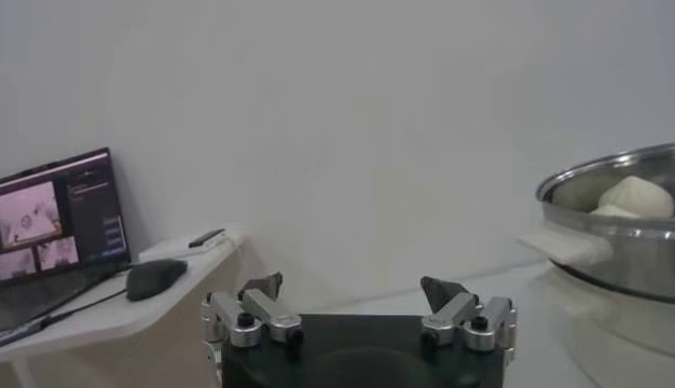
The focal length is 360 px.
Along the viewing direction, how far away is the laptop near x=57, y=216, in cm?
78.5 cm
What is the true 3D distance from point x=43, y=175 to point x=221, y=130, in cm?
43.3 cm
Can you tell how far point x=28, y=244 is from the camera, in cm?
79.7 cm
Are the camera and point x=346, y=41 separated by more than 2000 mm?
no
